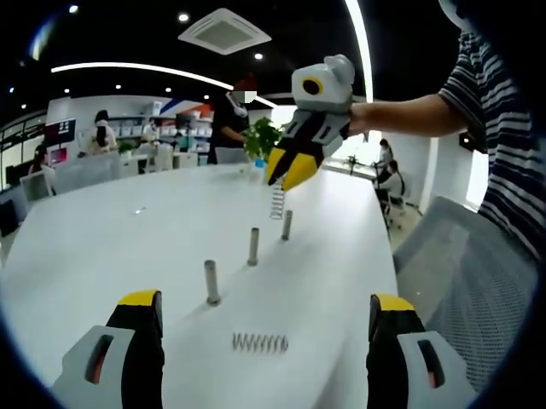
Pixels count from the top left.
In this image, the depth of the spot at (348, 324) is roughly 6 in.
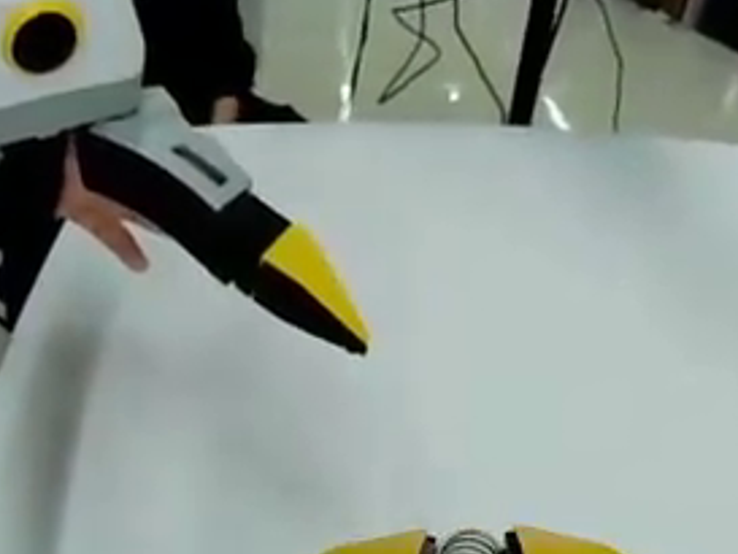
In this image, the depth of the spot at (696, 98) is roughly 109 in.
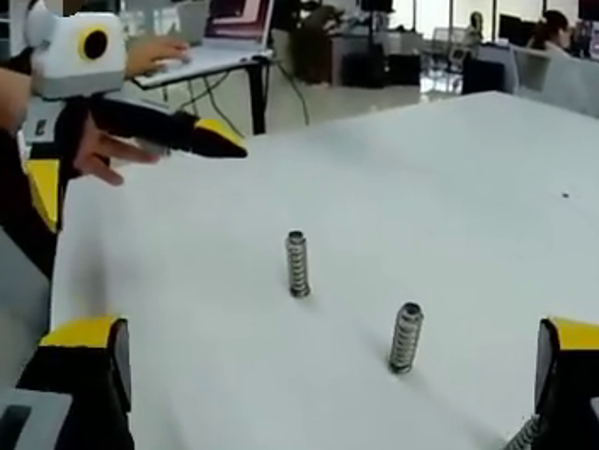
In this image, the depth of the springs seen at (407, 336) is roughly 8 in.
